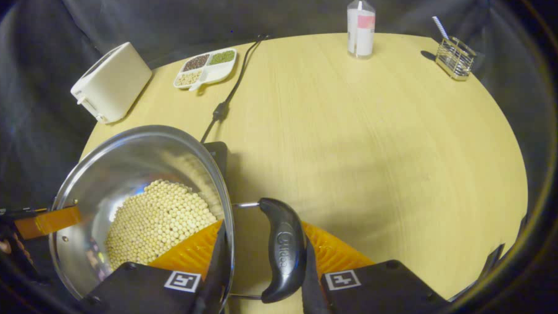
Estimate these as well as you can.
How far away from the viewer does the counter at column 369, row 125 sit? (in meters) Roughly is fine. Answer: 0.30 meters
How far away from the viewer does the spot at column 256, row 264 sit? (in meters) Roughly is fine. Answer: 0.21 meters
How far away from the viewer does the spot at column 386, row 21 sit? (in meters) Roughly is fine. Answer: 0.43 meters
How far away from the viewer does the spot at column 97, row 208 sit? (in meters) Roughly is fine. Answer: 0.18 meters
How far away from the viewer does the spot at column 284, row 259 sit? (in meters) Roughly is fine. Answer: 0.10 meters
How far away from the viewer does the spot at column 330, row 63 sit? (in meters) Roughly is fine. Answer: 0.40 meters
